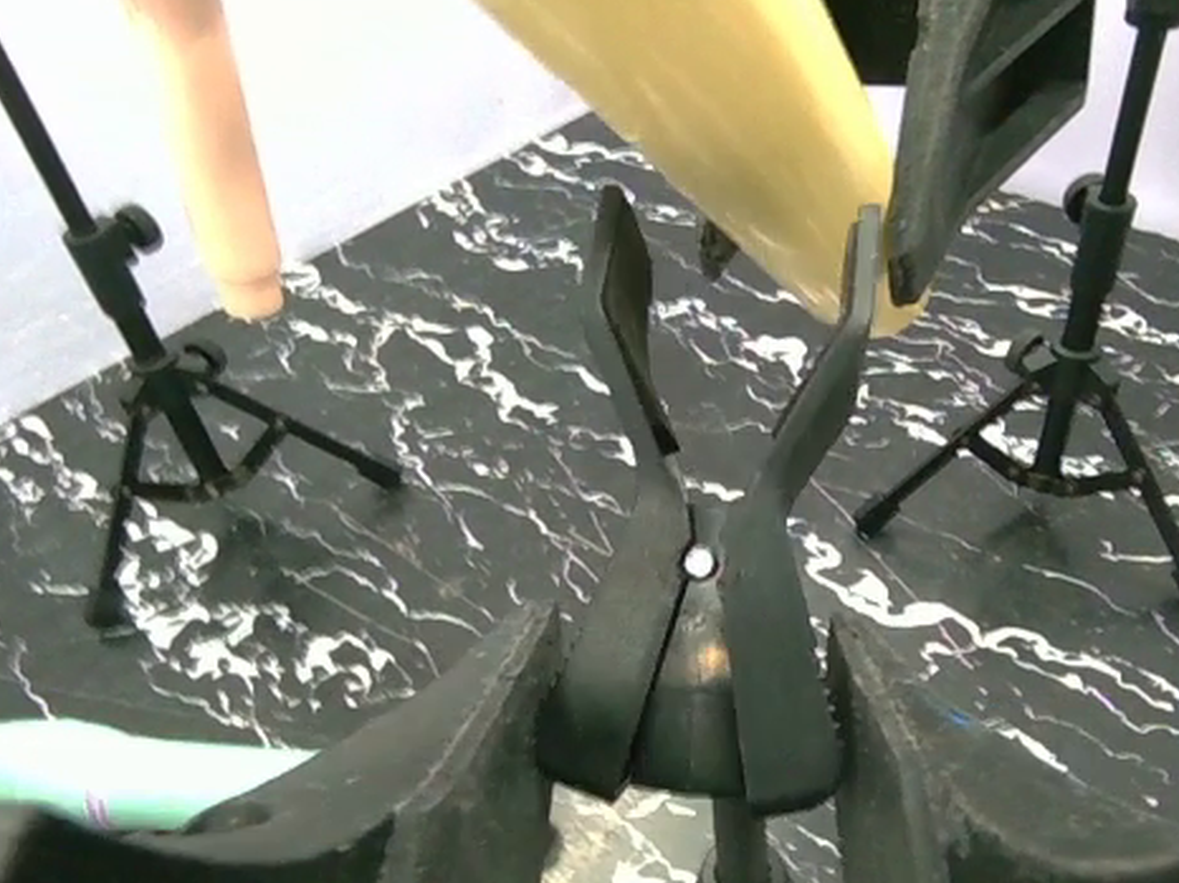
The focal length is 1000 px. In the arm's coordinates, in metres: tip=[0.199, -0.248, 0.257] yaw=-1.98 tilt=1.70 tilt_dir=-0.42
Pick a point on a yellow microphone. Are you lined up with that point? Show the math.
Yellow microphone: pixel (679, 11)
Spot straight below the gripper: (695, 635)
Offset right in the picture ≈ 0.002 m
Offset up in the picture ≈ 0.021 m
Picture right, in the arm's axes = (cos(yaw), sin(yaw)) = (cos(-1.98), sin(-1.98)) = (-0.398, -0.917)
Picture up, in the arm's axes = (-sin(yaw), cos(yaw)) = (0.917, -0.398)
Move = offset right × picture right + offset up × picture up = 0.002 × (-0.398, -0.917) + 0.021 × (0.917, -0.398) = (0.018, -0.010) m
New position = tip + move = (0.199, -0.248) + (0.018, -0.010) = (0.217, -0.258) m
Length of the move = √(0.018² + (-0.010)²) = 0.021 m
Lined up (within 0.02 m)? 0.021 ≥ 0.02, so no
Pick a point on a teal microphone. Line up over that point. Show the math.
Teal microphone: pixel (104, 778)
Spot straight below the gripper: (695, 635)
Offset right in the picture ≈ -0.236 m
Offset up in the picture ≈ 0.110 m (measured in the arm's xy plane; from this camera angle, the point appears below the landing spot)
Picture right, in the arm's axes = (cos(yaw), sin(yaw)) = (cos(-1.98), sin(-1.98)) = (-0.398, -0.917)
Picture up, in the arm's axes = (-sin(yaw), cos(yaw)) = (0.917, -0.398)
Move = offset right × picture right + offset up × picture up = -0.236 × (-0.398, -0.917) + 0.110 × (0.917, -0.398) = (0.195, 0.173) m
New position = tip + move = (0.199, -0.248) + (0.195, 0.173) = (0.394, -0.075) m
Length of the move = √(0.195² + 0.173²) = 0.261 m
Lined up before the move (within 0.02 m)? 0.261 ≥ 0.02, so no
